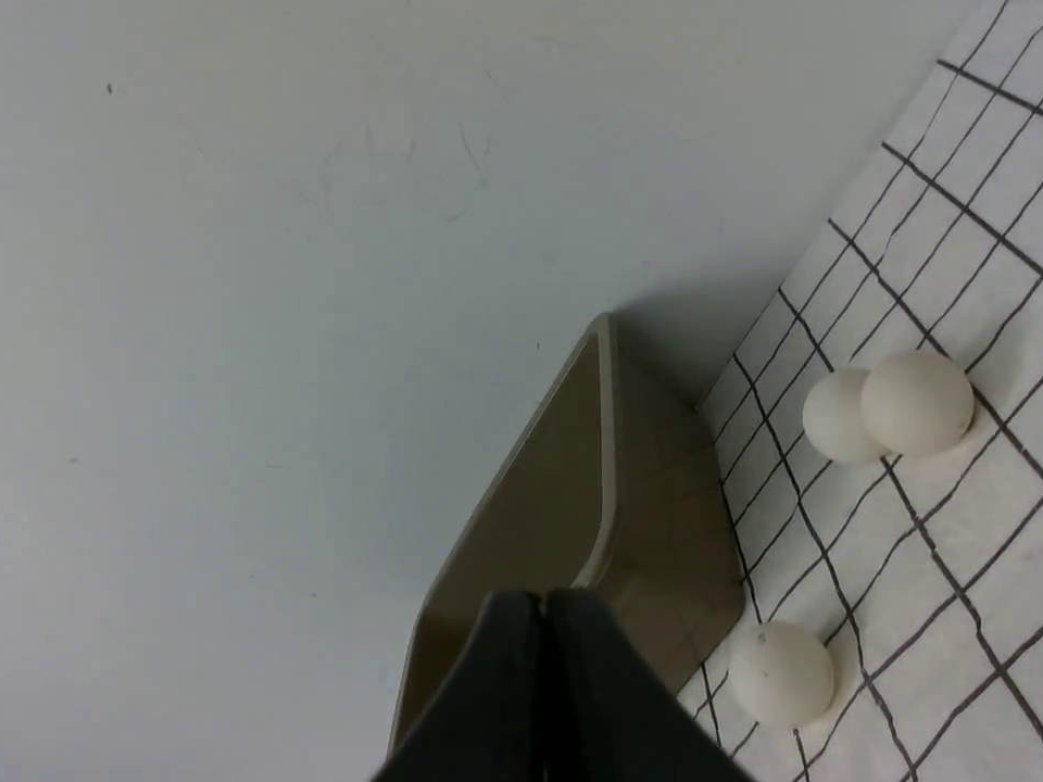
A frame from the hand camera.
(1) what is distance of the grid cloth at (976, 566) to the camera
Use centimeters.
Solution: Close to 34.8 cm.
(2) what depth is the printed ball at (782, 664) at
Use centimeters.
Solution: Approximately 38.7 cm.
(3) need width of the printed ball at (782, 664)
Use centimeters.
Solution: Just about 4.0 cm.
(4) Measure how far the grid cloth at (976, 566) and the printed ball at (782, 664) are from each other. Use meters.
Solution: roughly 0.082 m
